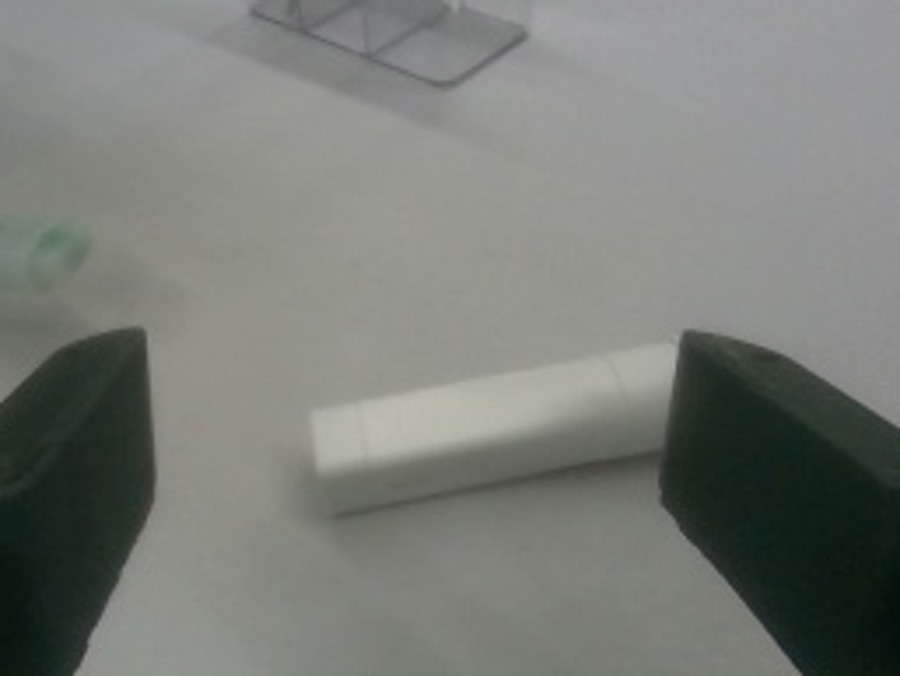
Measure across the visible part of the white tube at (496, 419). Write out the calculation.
True span ≈ 2.2 cm
Opposite edges: (489, 380), (508, 476)
Span in pixels = √((508 - 489)² + (476 - 380)²) = 98 px
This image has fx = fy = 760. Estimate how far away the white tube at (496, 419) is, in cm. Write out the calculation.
Distance = focal length × true span / span in pixels = 760 × 2.2 / 98 = 17.1 cm
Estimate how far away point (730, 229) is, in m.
0.233
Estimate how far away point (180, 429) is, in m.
0.204
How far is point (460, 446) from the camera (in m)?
0.169
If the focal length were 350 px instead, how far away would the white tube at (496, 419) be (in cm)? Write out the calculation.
Distance = focal length × true span / span in pixels = 350 × 2.2 / 98 = 7.9 cm
